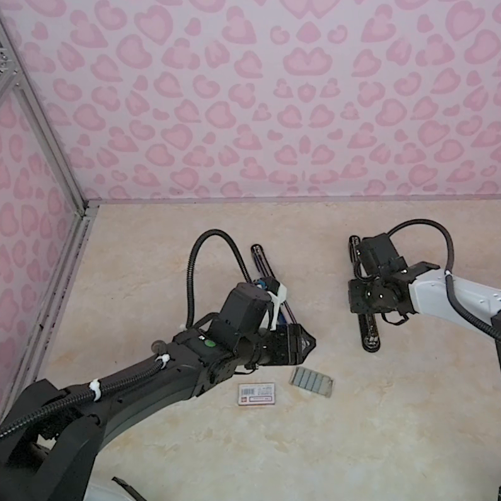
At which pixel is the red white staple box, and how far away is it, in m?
(249, 394), 0.888 m
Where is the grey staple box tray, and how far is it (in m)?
(312, 380), 0.918 m
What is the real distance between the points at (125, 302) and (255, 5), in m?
0.669
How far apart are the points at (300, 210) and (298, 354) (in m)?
0.520
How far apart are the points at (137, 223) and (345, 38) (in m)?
0.656
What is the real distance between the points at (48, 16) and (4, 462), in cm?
79.6
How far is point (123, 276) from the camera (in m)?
1.081
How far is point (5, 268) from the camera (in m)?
0.959
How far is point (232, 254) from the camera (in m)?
0.782
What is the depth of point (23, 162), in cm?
101.8
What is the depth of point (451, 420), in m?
0.877
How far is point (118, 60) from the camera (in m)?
0.968
